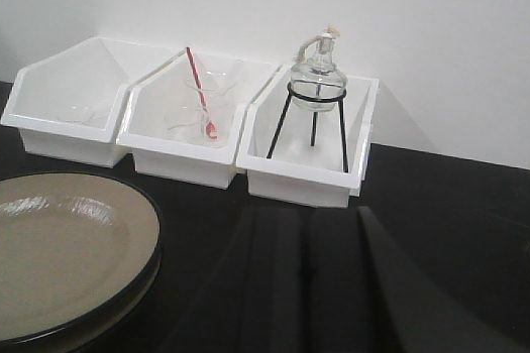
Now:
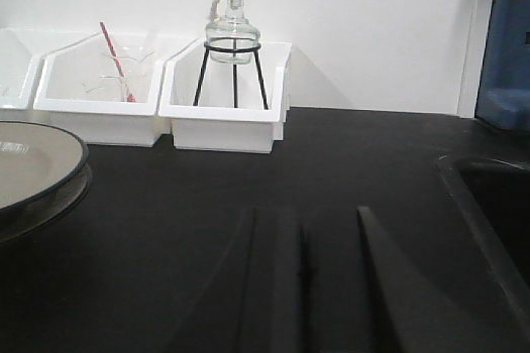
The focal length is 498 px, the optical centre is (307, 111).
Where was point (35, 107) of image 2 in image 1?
[118, 142]
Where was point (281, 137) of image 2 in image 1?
[357, 194]
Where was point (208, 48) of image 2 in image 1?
[291, 93]
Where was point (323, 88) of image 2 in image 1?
[407, 128]
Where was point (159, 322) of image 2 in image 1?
out of view
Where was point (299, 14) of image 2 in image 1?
[390, 51]
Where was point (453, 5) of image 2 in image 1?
out of view
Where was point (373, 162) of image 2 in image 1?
[455, 241]
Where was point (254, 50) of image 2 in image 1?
[339, 100]
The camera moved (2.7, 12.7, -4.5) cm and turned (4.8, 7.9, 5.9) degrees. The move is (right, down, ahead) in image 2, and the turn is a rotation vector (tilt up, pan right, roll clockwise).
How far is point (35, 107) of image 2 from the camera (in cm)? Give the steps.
In image 1: (118, 142)
Lens distortion: small
With the camera's turn undone = (118, 142) rotated by (-4.8, -7.9, -5.9) degrees = (39, 212)
Disparity in y = 212 − 107 = 105 px
Pixels from centre = 212 − 111 = 101 px
Depth = (focal length × move down − pixels from centre × move ahead) / disparity = (498 × 12.7 − 101 × (-4.5)) / 105 = (6324.6 − (-454.5)) / 105 = 6779.1 / 105 = 64.6 cm
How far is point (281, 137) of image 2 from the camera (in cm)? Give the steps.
In image 1: (357, 194)
Lens distortion: small
With the camera's turn undone = (357, 194) rotated by (-4.8, -7.9, -5.9) degrees = (299, 235)
Disparity in y = 235 − 137 = 98 px
Pixels from centre = 235 − 111 = 124 px
Depth = (focal length × move down − pixels from centre × move ahead) / disparity = (498 × 12.7 − 124 × (-4.5)) / 98 = (6324.6 − (-558)) / 98 = 6882.6 / 98 = 70.2 cm
